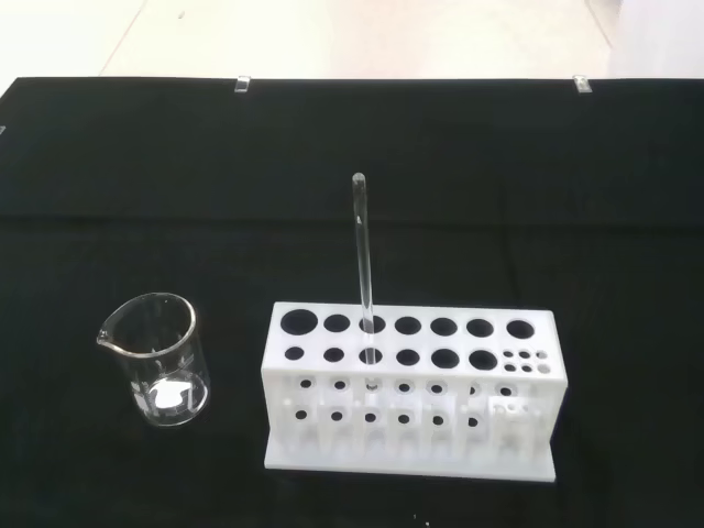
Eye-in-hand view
The camera's distance to pixel (193, 103) comes out to 96.8 cm.
Measured from the camera, the white test tube rack at pixel (409, 392) is 52.0 cm away.
The 3D distance between pixel (663, 151) and the white test tube rack at pixel (409, 392) comes to 55.1 cm.
From the viewpoint of this photo, pixel (565, 507) is 51.6 cm away.
In camera coordinates, pixel (37, 90) has a depth of 100.0 cm.
The segment joining pixel (565, 507) and pixel (193, 103) has a length of 72.9 cm.
Along the camera's viewing axis, pixel (51, 37) is 263.9 cm out.
